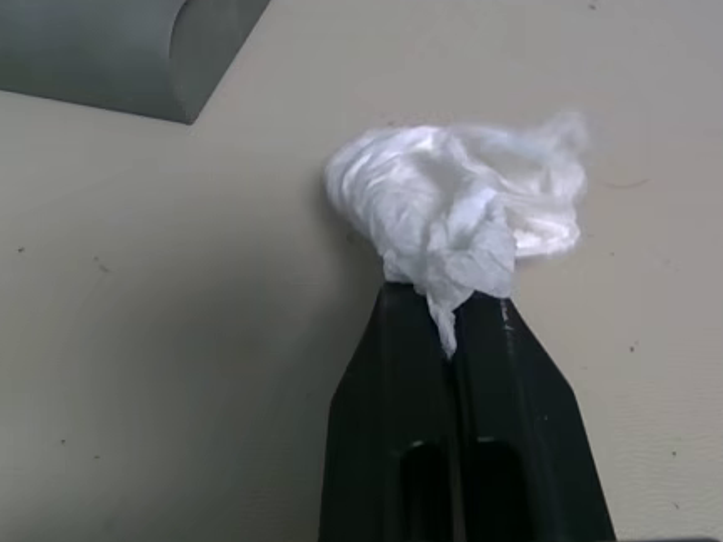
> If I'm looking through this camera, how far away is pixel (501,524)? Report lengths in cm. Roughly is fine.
8 centimeters
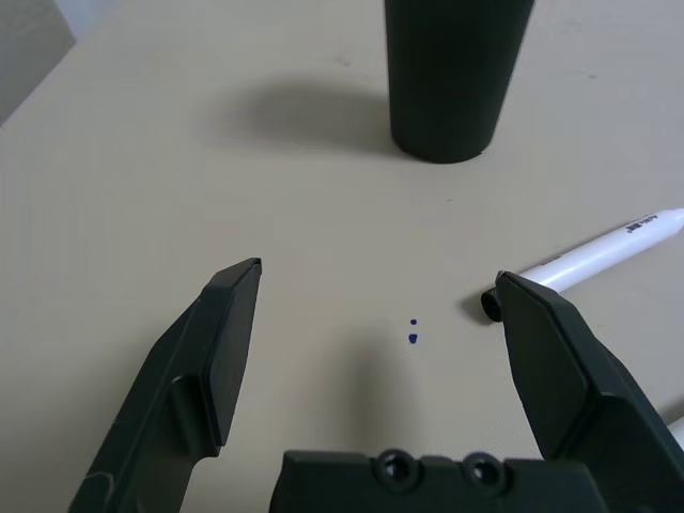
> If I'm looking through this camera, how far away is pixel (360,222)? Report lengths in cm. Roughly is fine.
22 centimeters
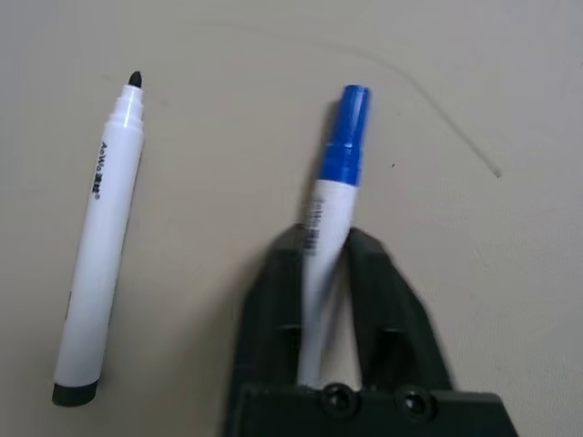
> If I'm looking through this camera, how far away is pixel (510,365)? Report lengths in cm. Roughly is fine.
14 centimeters
